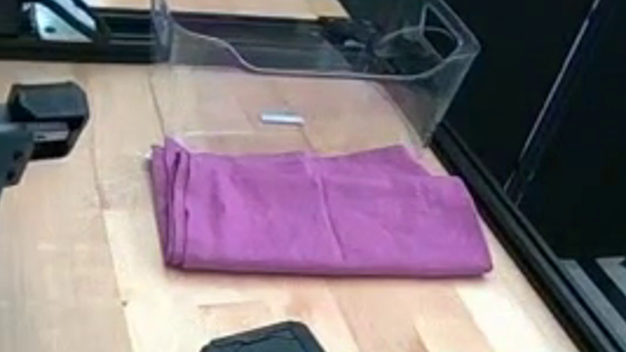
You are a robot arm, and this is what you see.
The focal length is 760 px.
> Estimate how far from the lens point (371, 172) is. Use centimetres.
~61.3 cm
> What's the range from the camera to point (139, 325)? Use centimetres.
~44.8 cm
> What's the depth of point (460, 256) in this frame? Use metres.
~0.557 m
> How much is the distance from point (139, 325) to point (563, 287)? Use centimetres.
~30.5 cm
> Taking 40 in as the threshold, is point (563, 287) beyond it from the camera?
Nope
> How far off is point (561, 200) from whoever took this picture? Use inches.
~77.6 in
